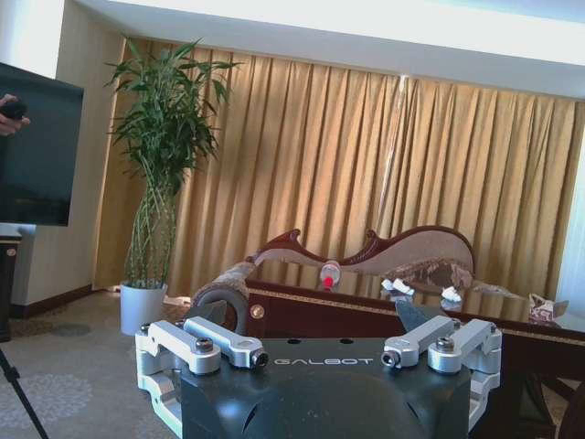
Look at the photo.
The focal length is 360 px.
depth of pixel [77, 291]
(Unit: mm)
3087 millimetres

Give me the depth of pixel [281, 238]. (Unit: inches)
106 inches

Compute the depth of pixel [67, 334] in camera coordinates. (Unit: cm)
238 centimetres

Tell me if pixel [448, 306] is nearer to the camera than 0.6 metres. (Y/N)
N

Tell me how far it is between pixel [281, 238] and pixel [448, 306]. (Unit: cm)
168 centimetres

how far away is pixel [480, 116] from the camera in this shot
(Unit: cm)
321 centimetres

